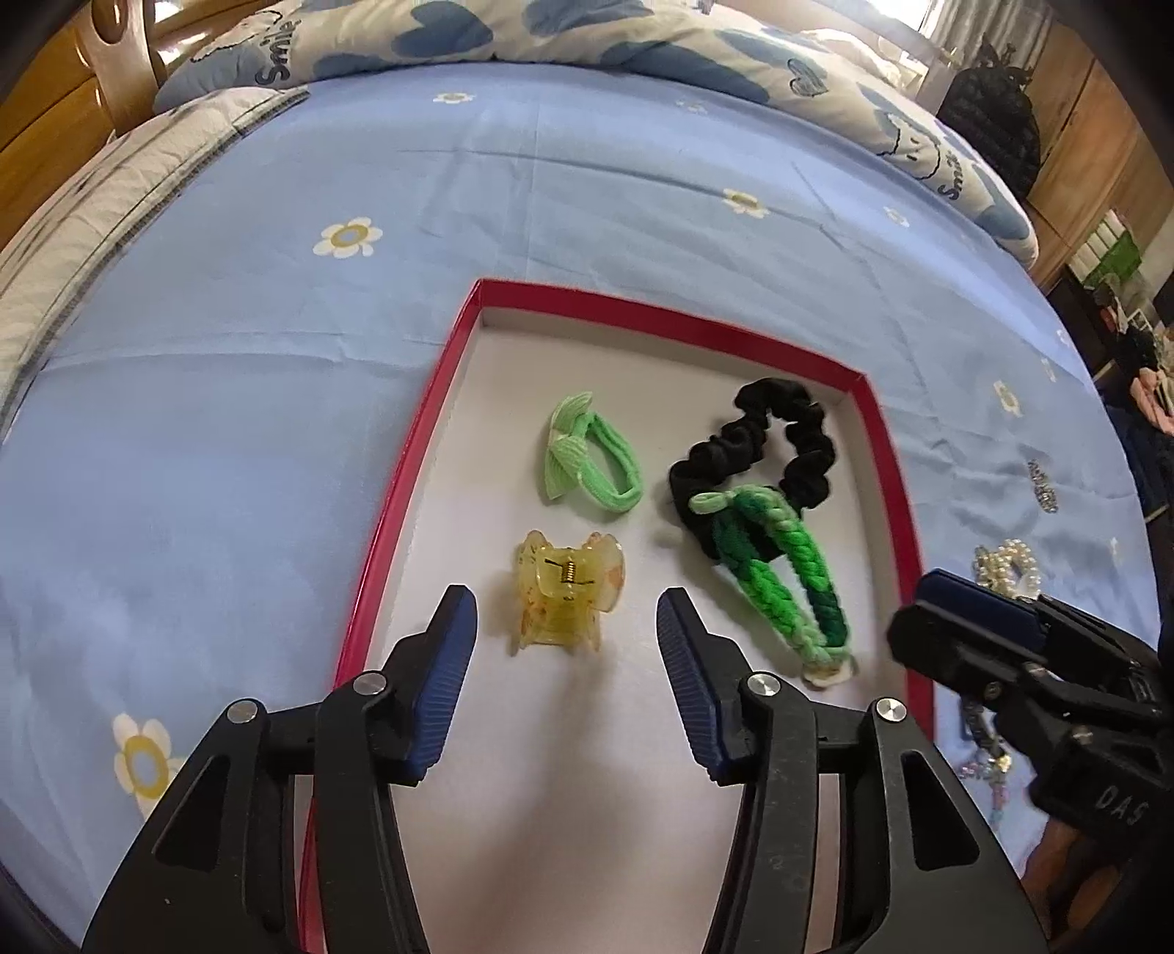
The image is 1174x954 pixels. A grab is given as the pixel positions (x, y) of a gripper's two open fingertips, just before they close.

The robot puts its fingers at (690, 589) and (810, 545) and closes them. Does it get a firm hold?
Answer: Yes

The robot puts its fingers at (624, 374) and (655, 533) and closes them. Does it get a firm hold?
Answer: No

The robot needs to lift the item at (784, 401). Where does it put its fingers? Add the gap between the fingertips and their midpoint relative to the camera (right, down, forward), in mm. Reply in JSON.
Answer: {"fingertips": [[650, 539], [832, 534]], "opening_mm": 89, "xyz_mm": [75, 22, 170]}

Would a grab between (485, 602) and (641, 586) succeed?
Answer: Yes

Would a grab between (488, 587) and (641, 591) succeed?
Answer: Yes

